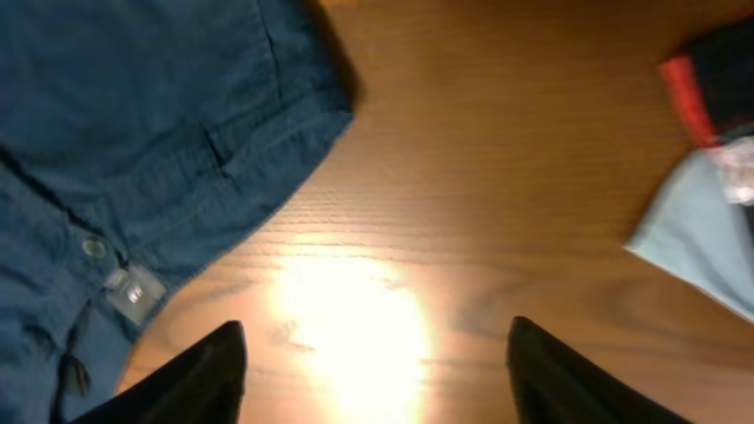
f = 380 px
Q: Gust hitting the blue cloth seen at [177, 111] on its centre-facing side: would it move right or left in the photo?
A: left
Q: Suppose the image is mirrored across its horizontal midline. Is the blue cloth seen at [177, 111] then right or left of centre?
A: left
